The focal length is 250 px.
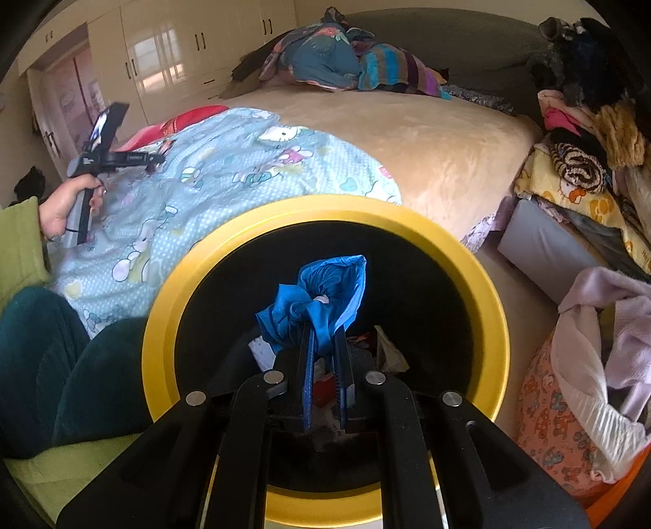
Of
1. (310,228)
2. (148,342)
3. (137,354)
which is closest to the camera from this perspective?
(148,342)

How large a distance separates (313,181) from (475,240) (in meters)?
0.584

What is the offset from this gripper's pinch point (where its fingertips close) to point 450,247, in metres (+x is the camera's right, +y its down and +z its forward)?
(0.106, -0.053, 0.062)

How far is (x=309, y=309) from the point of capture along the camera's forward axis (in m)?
0.117

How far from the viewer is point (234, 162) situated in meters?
0.370

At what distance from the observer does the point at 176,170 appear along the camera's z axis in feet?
1.353

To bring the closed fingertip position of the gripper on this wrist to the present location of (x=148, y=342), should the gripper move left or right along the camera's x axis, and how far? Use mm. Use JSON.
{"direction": "left", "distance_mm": 134}

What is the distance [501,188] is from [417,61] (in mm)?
721

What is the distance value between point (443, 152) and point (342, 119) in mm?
276

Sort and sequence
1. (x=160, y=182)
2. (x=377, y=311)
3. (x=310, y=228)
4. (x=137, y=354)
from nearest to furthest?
(x=137, y=354) → (x=310, y=228) → (x=377, y=311) → (x=160, y=182)

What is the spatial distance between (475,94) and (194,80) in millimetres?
2682

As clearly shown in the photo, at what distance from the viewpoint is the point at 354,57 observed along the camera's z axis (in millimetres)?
829

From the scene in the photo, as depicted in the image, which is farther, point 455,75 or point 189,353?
point 455,75

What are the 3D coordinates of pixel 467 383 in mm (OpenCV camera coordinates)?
(96, 78, 134)

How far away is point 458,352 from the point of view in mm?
167

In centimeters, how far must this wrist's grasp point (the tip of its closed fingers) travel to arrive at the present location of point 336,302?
2.0

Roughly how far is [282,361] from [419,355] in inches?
8.36

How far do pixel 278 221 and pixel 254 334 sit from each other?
14.7 cm

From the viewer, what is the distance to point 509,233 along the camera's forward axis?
26.22 inches

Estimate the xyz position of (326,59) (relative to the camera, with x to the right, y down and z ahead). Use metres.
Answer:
(0.010, -0.898, 0.805)

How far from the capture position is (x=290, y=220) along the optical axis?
0.247 metres

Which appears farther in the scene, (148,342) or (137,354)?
(137,354)

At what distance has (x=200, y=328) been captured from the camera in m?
0.214

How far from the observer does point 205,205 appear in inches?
11.21

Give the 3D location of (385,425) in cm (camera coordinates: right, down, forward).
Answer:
(1.6, 4.2, 5.6)

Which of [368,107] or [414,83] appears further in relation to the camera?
[414,83]

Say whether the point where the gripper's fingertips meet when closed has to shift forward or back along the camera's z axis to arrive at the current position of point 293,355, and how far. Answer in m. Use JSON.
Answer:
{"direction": "back", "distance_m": 0.038}
